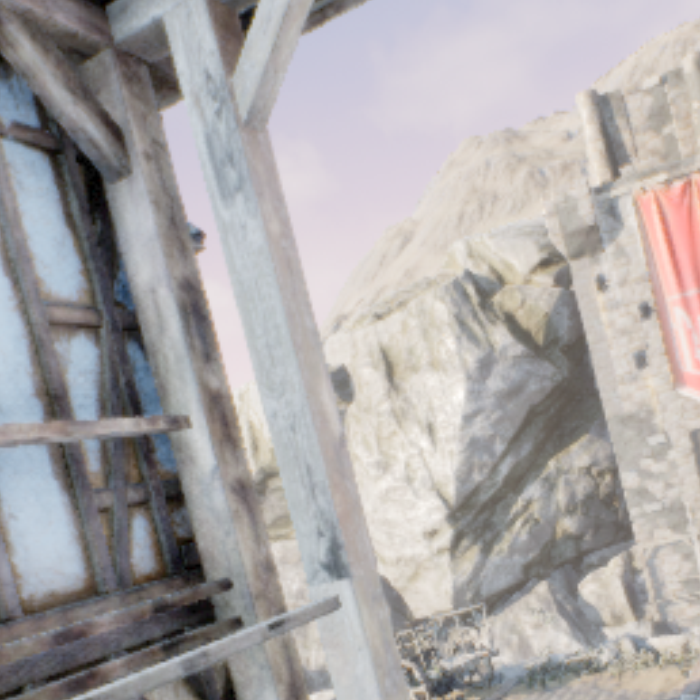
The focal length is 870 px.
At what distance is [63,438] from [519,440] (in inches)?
1327

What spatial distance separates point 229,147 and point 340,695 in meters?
2.68

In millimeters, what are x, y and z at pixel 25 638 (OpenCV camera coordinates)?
(-1244, 1138, 3386)

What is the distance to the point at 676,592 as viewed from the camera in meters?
32.6

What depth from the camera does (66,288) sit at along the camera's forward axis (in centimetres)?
457

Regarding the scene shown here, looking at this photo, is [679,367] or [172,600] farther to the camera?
[679,367]

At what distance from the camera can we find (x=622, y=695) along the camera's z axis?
13.6 meters

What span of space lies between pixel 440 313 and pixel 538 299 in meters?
4.28

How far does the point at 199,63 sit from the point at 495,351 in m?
33.1

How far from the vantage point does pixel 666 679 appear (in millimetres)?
13843

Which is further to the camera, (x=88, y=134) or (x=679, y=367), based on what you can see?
(x=679, y=367)

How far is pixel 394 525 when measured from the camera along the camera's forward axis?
37614mm

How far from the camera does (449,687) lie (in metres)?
17.2

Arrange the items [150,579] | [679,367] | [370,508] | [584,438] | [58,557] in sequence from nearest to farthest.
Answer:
1. [58,557]
2. [150,579]
3. [679,367]
4. [584,438]
5. [370,508]

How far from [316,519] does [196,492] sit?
72 cm

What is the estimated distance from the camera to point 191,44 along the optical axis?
4608mm

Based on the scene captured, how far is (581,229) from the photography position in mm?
35088

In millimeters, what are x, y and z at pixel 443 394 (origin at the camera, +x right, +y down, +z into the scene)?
(4111, 2114, 37218)

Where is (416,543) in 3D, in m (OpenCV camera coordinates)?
(2.90, 8.46, 36.42)

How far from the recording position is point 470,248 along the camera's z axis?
41847 mm

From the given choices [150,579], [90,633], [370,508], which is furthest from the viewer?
[370,508]

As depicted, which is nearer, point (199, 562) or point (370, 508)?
point (199, 562)

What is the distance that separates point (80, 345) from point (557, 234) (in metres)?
33.2
